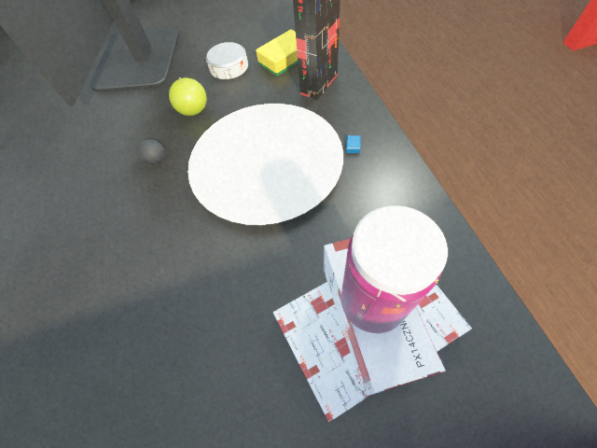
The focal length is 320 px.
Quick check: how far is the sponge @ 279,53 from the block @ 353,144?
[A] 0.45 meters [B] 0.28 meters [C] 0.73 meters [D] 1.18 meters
[B] 0.28 meters
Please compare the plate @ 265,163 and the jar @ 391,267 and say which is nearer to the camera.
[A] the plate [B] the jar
[B] the jar
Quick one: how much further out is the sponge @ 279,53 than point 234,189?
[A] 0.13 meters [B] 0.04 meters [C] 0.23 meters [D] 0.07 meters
[A] 0.13 meters
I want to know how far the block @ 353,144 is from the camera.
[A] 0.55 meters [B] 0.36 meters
[A] 0.55 meters
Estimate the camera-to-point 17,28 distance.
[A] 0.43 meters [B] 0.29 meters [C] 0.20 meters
[A] 0.43 meters
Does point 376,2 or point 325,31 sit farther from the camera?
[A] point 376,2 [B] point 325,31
[A] point 376,2
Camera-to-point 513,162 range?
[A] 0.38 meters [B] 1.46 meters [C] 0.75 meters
[B] 1.46 meters
